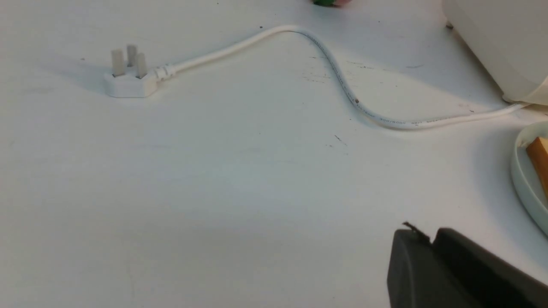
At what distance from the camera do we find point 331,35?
0.449 m

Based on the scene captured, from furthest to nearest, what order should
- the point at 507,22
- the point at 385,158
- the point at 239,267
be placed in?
the point at 507,22
the point at 385,158
the point at 239,267

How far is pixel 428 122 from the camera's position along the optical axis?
35.3cm

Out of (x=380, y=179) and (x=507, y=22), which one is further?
(x=507, y=22)

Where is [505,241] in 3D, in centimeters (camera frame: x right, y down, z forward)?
(16.2, 5.8, 27.5)

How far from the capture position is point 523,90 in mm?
386

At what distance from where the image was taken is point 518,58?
387 millimetres

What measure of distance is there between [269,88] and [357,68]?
112mm

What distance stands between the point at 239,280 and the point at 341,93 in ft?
0.708

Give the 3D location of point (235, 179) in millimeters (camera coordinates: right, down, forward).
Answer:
(-28, 14, 268)

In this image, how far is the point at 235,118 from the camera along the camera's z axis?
31.4 centimetres

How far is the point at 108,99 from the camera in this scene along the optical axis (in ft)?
0.992

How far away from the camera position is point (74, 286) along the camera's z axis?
7.79 inches

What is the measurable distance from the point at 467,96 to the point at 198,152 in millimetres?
296

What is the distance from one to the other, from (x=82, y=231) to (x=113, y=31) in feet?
0.745

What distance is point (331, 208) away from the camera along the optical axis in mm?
265

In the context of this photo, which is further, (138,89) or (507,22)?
(507,22)

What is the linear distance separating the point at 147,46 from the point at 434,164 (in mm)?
277

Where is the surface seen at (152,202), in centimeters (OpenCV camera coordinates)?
(-7.7, 2.8, 24.2)

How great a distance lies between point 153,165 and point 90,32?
182mm

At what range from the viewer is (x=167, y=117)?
30.0 cm

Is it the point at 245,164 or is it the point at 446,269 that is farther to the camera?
the point at 245,164

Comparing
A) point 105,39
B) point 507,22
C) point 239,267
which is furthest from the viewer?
point 507,22
